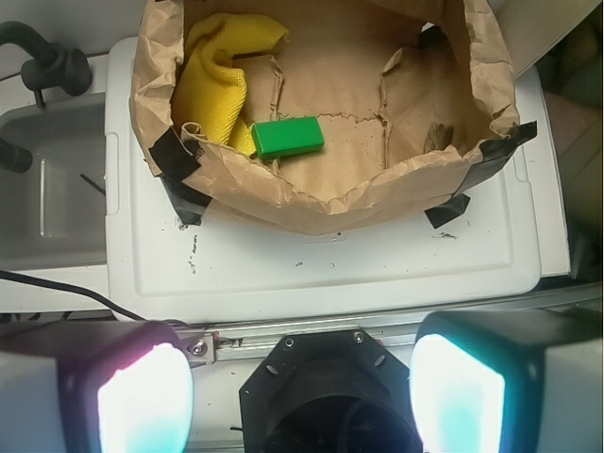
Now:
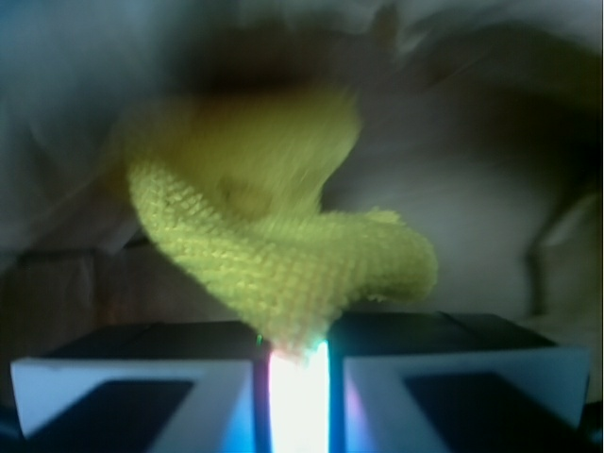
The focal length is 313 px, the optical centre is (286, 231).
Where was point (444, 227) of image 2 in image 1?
[342, 72]
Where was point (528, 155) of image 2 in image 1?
[380, 46]
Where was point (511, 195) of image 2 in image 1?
[372, 62]
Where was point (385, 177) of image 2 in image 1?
[319, 47]
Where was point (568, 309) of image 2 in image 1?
[393, 111]
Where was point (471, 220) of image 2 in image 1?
[353, 70]
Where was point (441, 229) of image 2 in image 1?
[340, 73]
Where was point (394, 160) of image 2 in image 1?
[323, 40]
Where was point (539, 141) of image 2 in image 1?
[385, 41]
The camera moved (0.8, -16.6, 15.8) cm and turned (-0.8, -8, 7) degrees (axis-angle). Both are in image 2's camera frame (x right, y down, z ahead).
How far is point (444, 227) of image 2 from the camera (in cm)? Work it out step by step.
Match in image 1: (342, 72)
Lens distortion: small
With the camera's turn undone = (342, 72) rotated by (0.8, 8, -7) degrees = (368, 53)
Disparity in y = 53 - 227 = -174 px
Pixels from centre = 53 - 231 = -178 px
Depth = (focal length × move down - pixels from centre × move ahead) / disparity = (313 × (-16.6) - (-178) × 15.8) / (-174) = (-5195.8 - (-2812.4)) / (-174) = -2383.4 / (-174) = 13.7 cm
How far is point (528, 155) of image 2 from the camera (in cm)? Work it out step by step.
Match in image 1: (380, 46)
Lens distortion: too large to triangulate
Estimated depth ≈ 12.3 cm
